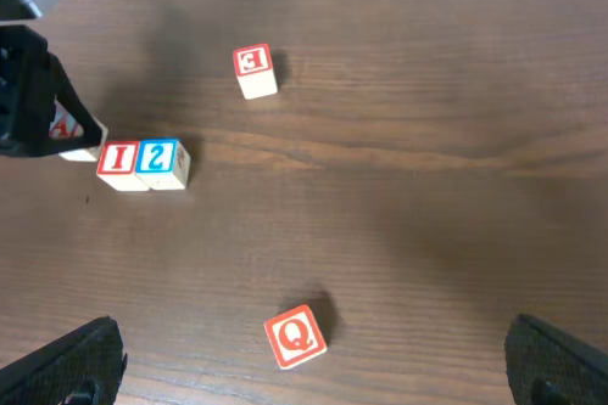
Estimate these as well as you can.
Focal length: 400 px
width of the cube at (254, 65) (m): 0.030
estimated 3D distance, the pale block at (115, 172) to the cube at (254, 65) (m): 0.138
